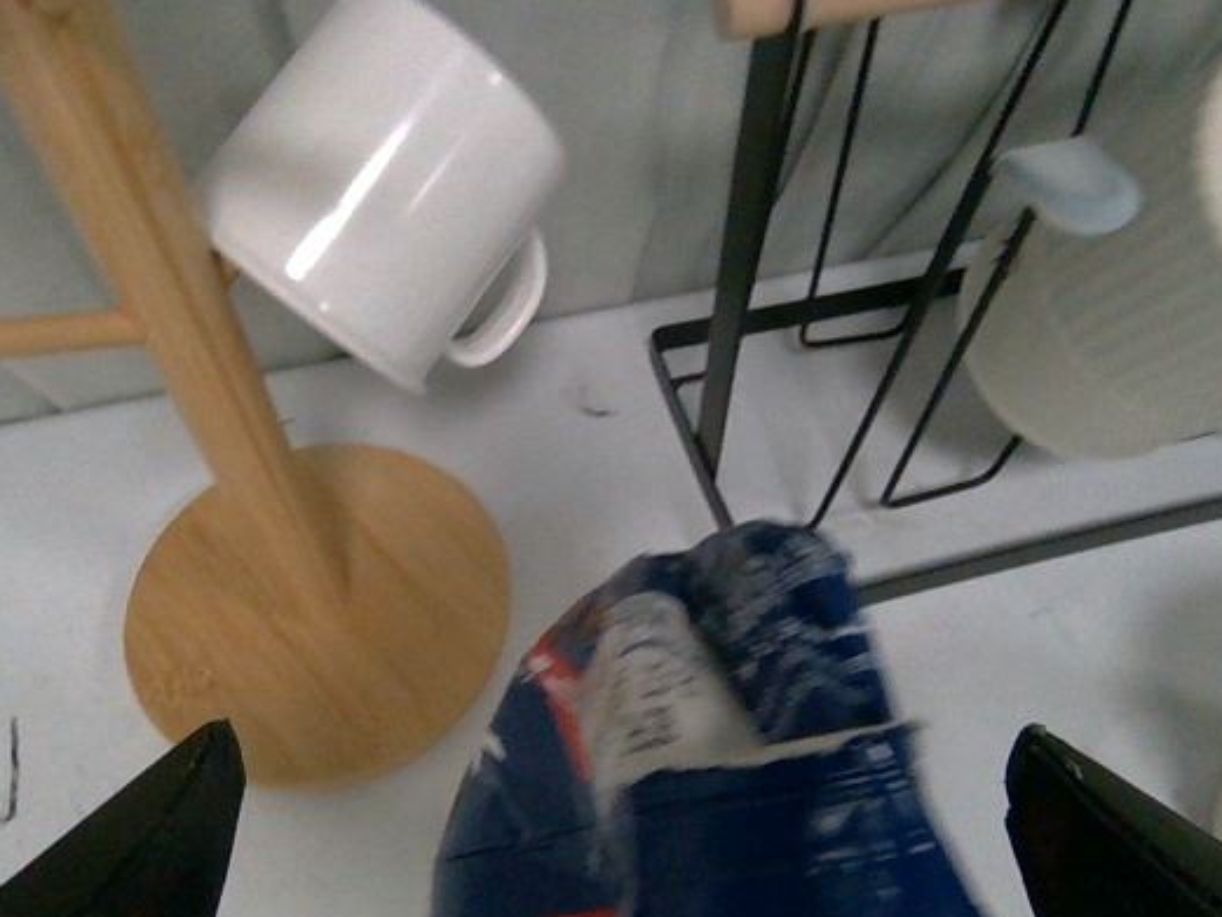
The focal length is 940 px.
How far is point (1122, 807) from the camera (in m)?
0.08
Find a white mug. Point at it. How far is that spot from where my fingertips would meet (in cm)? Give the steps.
Where the fingertips would meet: at (602, 732), depth ≈ 10.2 cm
White mug: at (392, 167), depth ≈ 19.6 cm
Forward = object depth − fingertip depth = 19.6 − 10.2 = 9.4 cm
Right of the fingertips ≈ -3.6 cm
Down from the fingertips ≈ -9.8 cm
Straight-line distance = √(forward² + right² + down²) = √(9.4² + (-3.6)² + (-9.8)²) = 14.0 cm
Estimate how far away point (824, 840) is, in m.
0.06
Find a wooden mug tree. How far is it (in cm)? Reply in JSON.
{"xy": [320, 603], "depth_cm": 29.3}
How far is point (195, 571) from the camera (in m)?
0.31
